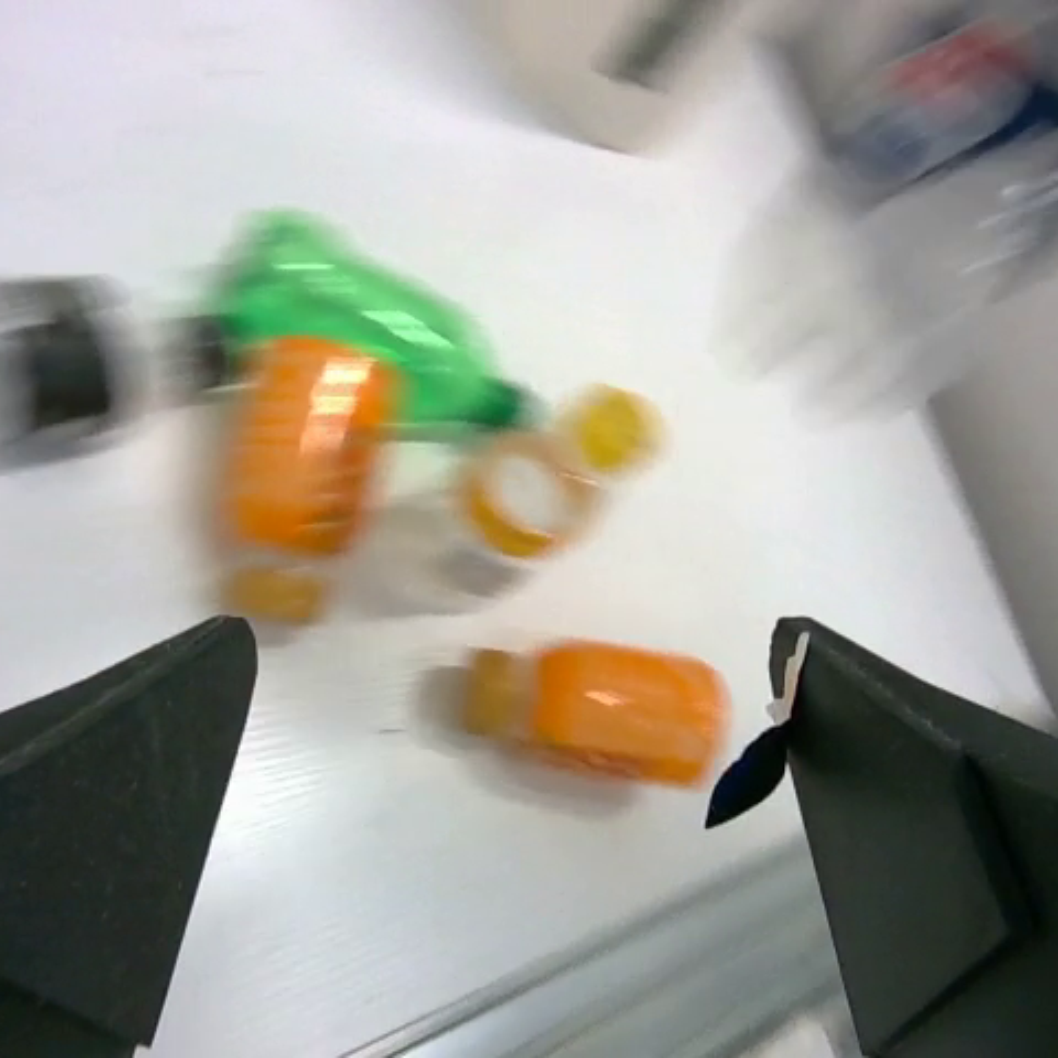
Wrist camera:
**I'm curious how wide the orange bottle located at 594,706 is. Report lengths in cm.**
5.7

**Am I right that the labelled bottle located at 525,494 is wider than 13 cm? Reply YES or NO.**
NO

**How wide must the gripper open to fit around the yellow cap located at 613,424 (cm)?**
3.5

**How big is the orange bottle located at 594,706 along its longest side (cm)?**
11.8

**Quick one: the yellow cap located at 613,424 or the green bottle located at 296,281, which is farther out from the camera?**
green bottle

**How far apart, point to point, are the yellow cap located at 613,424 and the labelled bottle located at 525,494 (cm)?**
5.4

